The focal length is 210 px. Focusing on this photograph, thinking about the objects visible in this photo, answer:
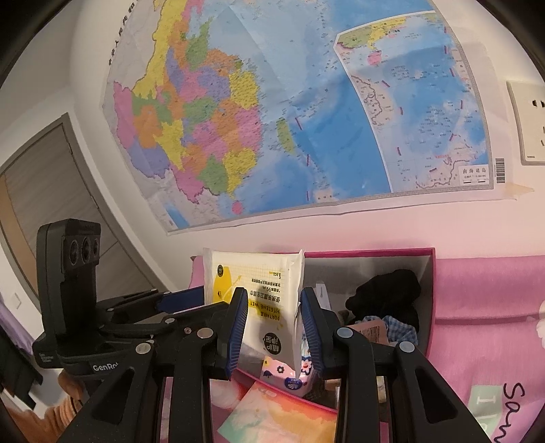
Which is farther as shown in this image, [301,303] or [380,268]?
[380,268]

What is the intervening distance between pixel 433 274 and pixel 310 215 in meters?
0.194

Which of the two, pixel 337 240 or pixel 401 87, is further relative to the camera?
pixel 337 240

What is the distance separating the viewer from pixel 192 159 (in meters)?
0.374

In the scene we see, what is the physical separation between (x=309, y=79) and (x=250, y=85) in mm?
82

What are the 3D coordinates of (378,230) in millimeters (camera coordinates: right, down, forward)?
(139, -12, 257)

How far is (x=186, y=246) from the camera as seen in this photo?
0.701 metres

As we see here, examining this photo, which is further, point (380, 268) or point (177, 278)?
point (177, 278)

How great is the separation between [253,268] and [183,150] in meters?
0.344

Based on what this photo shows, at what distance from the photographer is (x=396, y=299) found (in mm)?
206

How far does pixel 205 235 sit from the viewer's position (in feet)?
1.809

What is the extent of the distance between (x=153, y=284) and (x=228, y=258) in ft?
4.734

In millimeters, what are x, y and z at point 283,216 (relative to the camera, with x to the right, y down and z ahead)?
(14, -37, 342)

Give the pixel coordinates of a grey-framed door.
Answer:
(44, 191)

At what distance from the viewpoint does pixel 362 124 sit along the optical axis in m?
0.184

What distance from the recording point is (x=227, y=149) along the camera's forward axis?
0.309 metres

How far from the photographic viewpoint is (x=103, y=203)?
3.502 feet

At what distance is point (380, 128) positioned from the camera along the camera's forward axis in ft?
0.576
